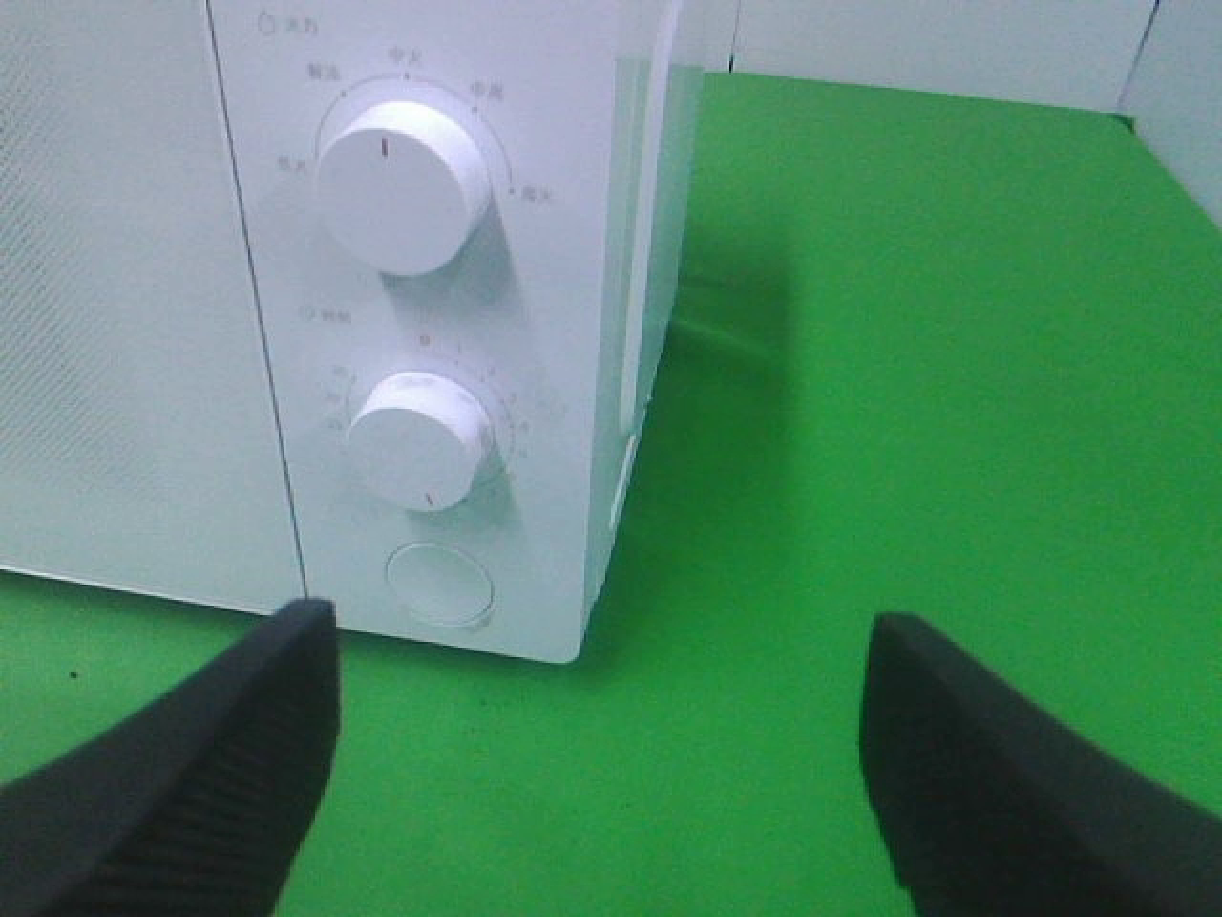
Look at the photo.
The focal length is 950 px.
Estimate the round button at [442, 583]'s real width, not how big it looks in the image. Measure in centimetres.
Answer: 3 cm
